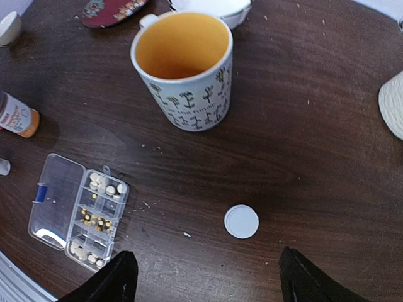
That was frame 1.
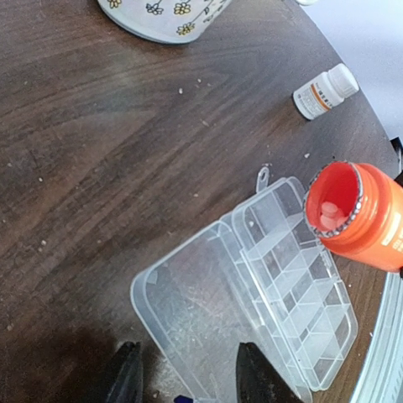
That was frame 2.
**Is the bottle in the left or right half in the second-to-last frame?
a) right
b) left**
b) left

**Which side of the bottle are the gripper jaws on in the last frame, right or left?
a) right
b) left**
b) left

